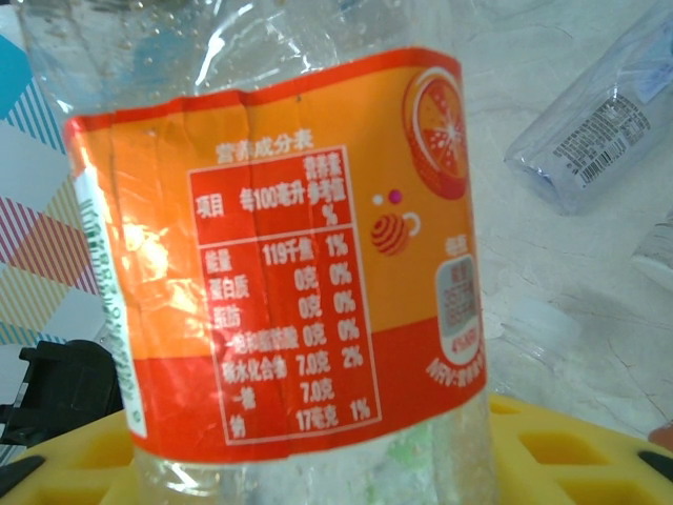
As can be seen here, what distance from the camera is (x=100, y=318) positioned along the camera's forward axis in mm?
664

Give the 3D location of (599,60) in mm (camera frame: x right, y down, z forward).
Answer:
(149, -107, 227)

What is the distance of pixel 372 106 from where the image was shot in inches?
1.90

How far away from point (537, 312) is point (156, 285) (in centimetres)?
19.1

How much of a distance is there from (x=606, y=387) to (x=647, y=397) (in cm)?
1.6

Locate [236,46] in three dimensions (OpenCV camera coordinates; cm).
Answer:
(-1.2, -2.6, 5.2)

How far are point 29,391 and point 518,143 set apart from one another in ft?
1.272

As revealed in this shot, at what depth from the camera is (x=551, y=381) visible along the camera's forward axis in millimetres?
219

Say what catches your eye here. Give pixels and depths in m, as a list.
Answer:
- orange bottle (284, 263): 0.049 m

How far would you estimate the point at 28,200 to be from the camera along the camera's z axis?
54.9 centimetres

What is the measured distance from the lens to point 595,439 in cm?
6.5

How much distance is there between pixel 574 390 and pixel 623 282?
0.063 m

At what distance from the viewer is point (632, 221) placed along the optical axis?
227 mm

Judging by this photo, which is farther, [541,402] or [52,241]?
[52,241]

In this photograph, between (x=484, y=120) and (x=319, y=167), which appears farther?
(x=484, y=120)

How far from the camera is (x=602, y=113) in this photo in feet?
0.687

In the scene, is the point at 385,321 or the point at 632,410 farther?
the point at 632,410

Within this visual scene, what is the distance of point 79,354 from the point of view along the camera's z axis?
34.9 centimetres
